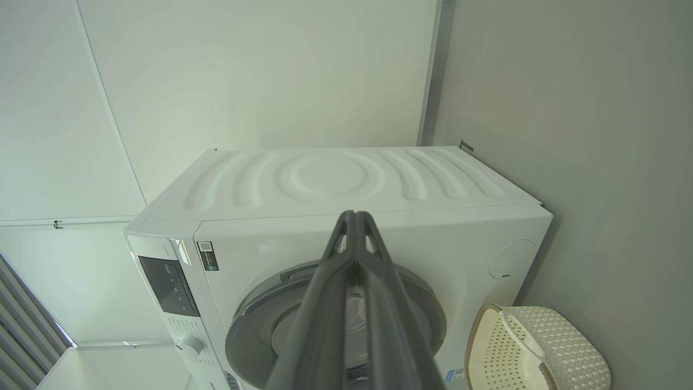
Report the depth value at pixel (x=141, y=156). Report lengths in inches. 36.4 inches
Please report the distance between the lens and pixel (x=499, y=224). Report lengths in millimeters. 473 millimeters
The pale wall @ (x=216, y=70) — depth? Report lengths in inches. 33.0 inches
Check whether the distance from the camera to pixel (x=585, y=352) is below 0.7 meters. yes
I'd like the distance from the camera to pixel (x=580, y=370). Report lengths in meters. 0.392 meters
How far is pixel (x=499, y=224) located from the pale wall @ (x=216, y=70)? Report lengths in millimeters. 889 millimeters
